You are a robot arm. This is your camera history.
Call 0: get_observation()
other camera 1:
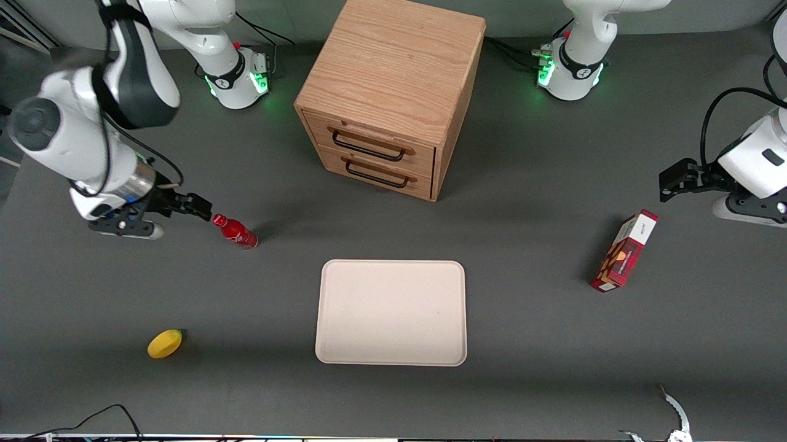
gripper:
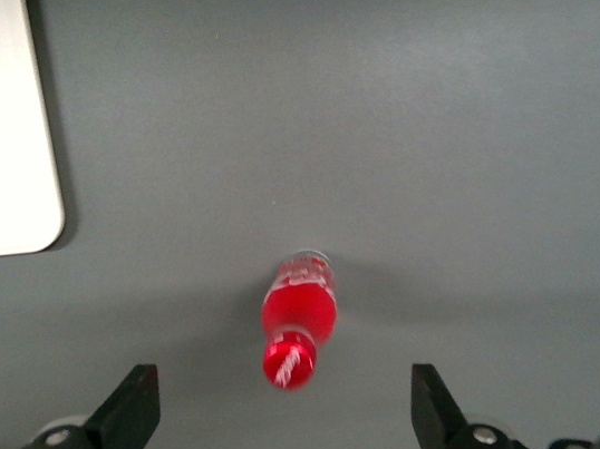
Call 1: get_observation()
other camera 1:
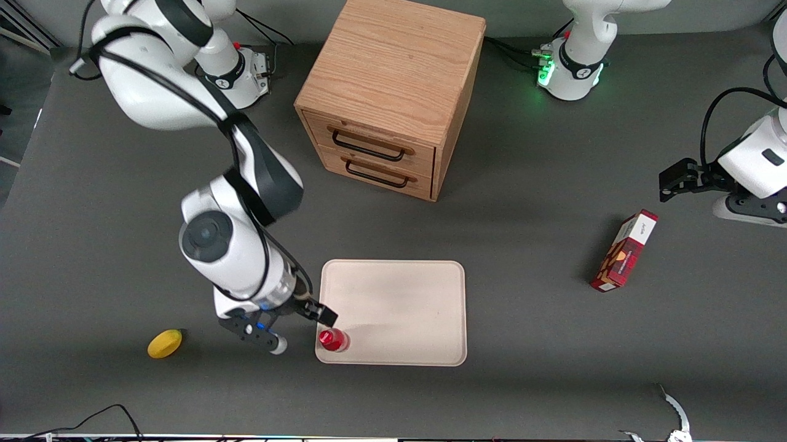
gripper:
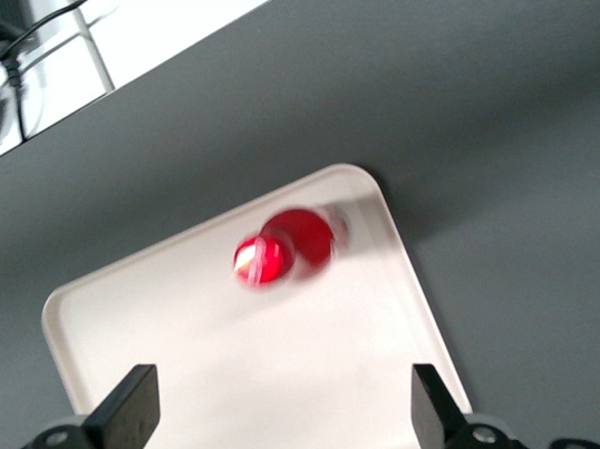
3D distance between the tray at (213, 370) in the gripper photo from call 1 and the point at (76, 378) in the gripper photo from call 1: 160 mm.
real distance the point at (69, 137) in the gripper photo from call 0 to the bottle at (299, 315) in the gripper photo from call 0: 284 mm.
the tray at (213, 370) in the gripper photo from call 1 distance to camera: 433 mm.
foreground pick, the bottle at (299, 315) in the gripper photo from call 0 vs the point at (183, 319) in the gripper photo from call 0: The bottle at (299, 315) in the gripper photo from call 0.
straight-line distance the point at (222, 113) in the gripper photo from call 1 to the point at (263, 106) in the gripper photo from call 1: 42 mm.
